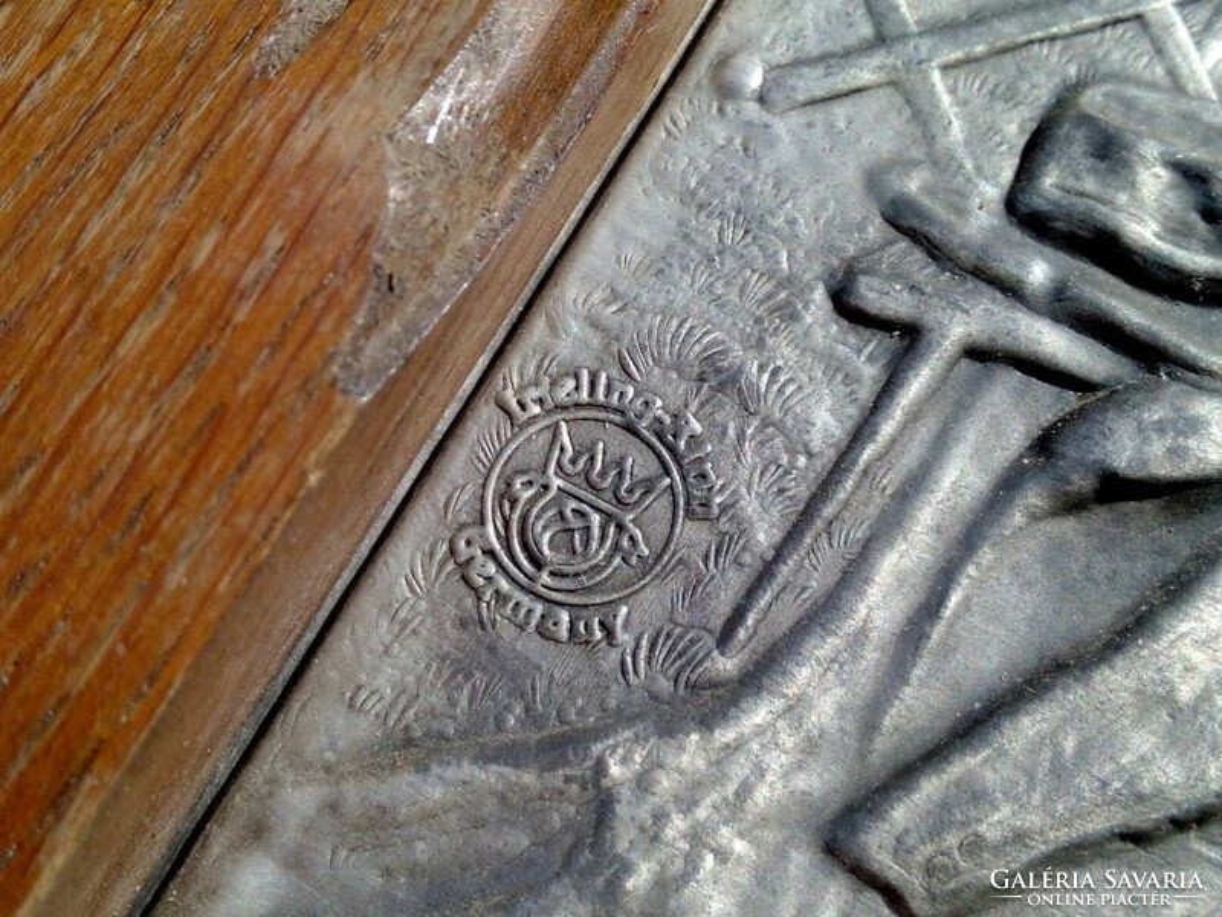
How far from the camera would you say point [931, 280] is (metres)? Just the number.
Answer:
0.081
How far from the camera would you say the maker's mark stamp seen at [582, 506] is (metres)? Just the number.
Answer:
0.080
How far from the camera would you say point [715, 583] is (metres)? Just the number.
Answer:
0.078
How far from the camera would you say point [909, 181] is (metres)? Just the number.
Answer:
0.083
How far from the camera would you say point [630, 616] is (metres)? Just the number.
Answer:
0.078
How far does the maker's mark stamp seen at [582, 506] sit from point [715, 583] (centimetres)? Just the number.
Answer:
0.7
